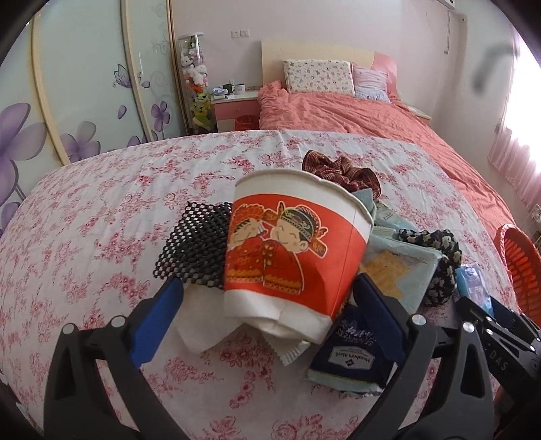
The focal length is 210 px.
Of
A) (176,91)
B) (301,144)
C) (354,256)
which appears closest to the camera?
(354,256)

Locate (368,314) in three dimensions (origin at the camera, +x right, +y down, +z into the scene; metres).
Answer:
(0.050, 0.047, 0.089)

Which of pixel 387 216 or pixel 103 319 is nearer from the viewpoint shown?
pixel 103 319

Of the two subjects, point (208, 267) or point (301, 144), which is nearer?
point (208, 267)

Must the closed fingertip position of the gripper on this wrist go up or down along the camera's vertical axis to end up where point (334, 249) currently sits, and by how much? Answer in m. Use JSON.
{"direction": "up", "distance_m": 0.020}

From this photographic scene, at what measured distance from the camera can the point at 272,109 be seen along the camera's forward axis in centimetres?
127.9

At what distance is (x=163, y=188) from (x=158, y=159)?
0.104 meters

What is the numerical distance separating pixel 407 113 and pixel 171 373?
224.8 cm

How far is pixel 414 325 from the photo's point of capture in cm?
6.0

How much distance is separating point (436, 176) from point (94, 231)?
0.573 metres

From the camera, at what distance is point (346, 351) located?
107 millimetres

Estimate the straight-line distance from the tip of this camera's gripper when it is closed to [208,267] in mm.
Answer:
40

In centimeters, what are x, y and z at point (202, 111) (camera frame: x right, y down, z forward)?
(-68.5, -112.8, 185.0)

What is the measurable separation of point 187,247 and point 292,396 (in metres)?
0.136

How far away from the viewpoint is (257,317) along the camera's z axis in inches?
3.36

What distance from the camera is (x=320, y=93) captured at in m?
1.602

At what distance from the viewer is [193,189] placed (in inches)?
10.39

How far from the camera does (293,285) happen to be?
0.299 feet

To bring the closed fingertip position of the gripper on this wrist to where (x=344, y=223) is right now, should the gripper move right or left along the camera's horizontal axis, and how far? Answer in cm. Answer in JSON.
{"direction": "right", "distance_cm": 4.1}

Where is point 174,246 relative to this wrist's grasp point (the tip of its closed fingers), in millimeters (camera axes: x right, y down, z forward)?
(-76, -14, 23)

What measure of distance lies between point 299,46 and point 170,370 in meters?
2.327

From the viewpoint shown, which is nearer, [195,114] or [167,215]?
[167,215]

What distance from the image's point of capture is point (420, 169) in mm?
304

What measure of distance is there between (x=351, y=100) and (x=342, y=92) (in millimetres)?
173

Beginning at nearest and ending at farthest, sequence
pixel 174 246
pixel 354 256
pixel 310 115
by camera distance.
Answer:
pixel 354 256, pixel 174 246, pixel 310 115

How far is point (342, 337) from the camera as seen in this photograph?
10.9 centimetres

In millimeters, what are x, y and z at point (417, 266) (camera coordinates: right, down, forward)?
(100, 30, 112)
